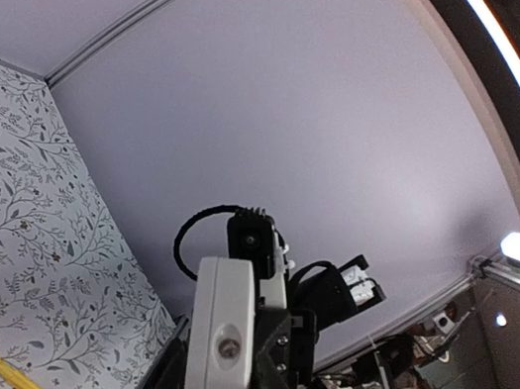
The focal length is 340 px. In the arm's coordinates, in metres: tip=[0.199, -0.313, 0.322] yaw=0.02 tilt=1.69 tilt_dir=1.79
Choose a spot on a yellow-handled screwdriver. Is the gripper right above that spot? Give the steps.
Yellow-handled screwdriver: at (15, 377)
Where the gripper would land: below the image
Error right in the image ≈ 0.044 m
Error up in the image ≈ 0.160 m
Image right, in the arm's axes = (cos(yaw), sin(yaw)) = (cos(0.02), sin(0.02)) = (1.000, 0.020)
Image up, in the arm's axes = (-sin(yaw), cos(yaw)) = (-0.020, 1.000)
Move = error right × image right + error up × image up = 0.044 × (1.000, 0.020) + 0.160 × (-0.020, 1.000) = (0.041, 0.161) m
Goal = tip + move = (0.199, -0.313) + (0.041, 0.161) = (0.240, -0.152) m
Distance to move = √(0.041² + 0.161²) = 0.166 m
Lined up (within 0.02 m)? 0.166 ≥ 0.02, so no
